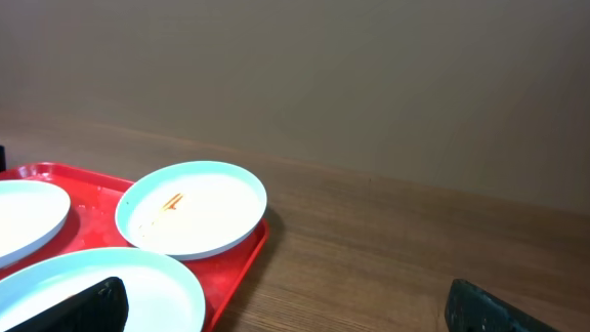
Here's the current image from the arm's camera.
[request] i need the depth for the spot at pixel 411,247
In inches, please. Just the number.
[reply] 17.0
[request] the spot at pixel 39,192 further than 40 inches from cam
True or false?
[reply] False
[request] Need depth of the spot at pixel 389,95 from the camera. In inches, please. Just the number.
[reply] 22.1
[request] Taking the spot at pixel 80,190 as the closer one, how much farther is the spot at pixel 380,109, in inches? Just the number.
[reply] 4.0
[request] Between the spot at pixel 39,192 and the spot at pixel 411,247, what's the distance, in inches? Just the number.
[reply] 19.6
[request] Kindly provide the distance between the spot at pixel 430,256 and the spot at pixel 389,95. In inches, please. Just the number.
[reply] 10.7
